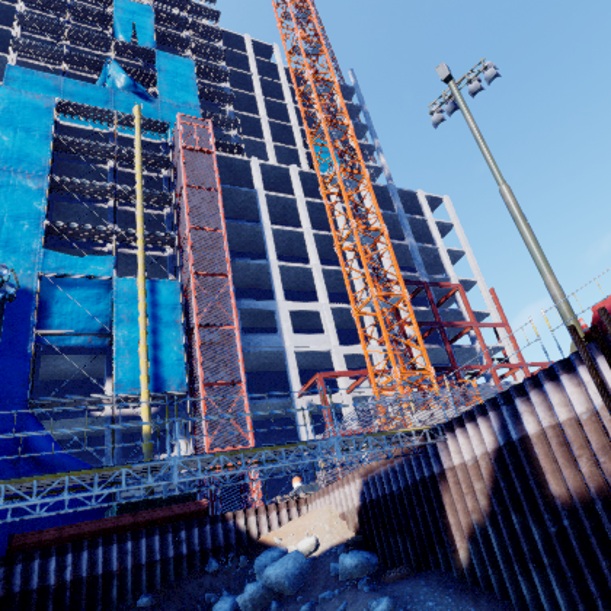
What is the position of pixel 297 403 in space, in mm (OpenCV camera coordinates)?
(-371, 7015, 33626)

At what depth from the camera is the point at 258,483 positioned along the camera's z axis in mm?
27000

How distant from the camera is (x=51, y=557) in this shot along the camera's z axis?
18.2 meters

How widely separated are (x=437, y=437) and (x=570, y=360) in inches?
207

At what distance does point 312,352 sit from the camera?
122ft

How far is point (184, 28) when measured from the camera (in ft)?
189

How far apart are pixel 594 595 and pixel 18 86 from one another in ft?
166

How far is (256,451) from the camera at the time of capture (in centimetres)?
1192

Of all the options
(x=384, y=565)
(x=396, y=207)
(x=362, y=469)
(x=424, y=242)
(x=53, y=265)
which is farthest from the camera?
(x=424, y=242)

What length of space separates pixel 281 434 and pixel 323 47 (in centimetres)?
3205

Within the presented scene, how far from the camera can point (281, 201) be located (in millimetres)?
44989

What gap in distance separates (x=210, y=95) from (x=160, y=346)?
1335 inches

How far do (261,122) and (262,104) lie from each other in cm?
250

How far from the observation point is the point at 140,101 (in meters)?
46.5

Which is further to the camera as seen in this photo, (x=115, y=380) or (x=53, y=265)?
(x=53, y=265)

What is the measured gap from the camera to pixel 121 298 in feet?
102

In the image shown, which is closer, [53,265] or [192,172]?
[53,265]

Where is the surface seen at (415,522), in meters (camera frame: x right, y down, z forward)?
(3.65, 7.10, 14.94)

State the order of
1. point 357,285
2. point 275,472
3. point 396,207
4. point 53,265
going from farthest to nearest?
point 396,207 → point 357,285 → point 275,472 → point 53,265

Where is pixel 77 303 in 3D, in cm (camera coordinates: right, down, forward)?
(-1350, -14, 2992)

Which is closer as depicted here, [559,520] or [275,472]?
[559,520]

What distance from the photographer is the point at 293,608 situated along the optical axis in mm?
14909

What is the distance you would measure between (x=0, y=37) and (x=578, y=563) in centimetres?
6085
